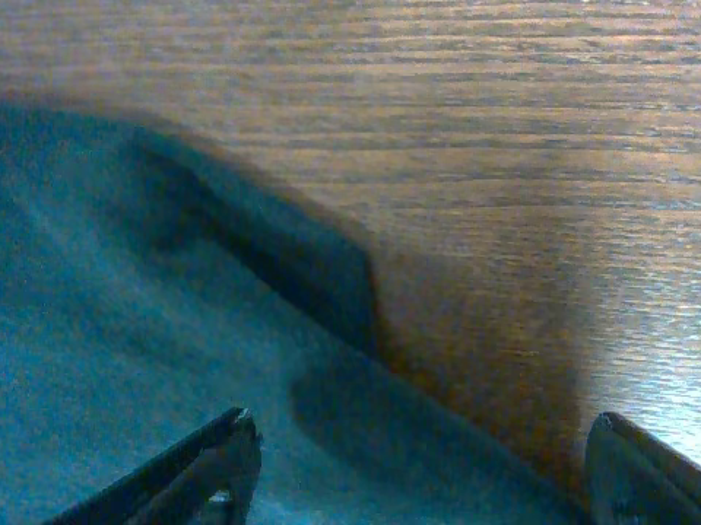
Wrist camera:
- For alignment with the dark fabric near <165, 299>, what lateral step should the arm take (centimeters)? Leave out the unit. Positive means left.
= 6.5
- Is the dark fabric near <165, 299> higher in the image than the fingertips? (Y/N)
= Y
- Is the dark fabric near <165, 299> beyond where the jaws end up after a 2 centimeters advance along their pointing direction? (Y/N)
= Y
